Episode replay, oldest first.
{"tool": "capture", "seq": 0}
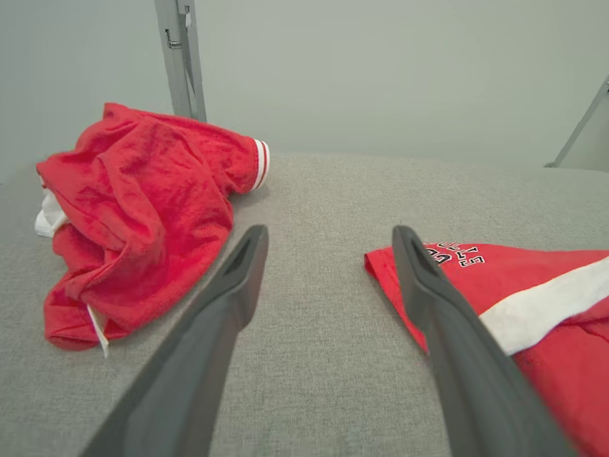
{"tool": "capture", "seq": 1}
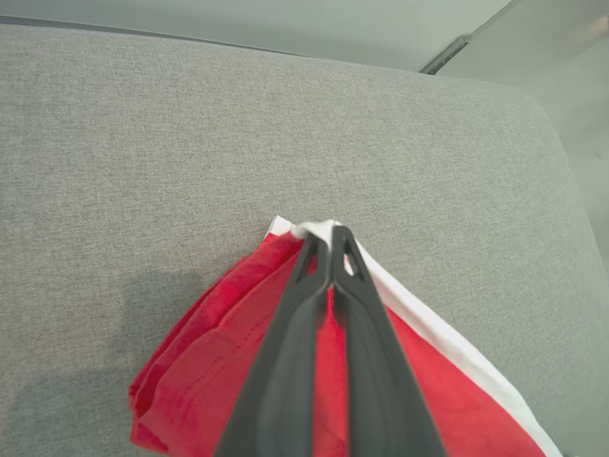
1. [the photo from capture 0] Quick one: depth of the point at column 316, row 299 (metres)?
around 0.250 m
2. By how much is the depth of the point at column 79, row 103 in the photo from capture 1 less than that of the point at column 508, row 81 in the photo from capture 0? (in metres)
0.459 m
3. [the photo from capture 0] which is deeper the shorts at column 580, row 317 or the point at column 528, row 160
the point at column 528, row 160
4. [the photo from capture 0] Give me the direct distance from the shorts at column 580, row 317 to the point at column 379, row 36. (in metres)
around 0.578 m
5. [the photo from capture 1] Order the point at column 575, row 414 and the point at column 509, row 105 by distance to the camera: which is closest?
the point at column 575, row 414
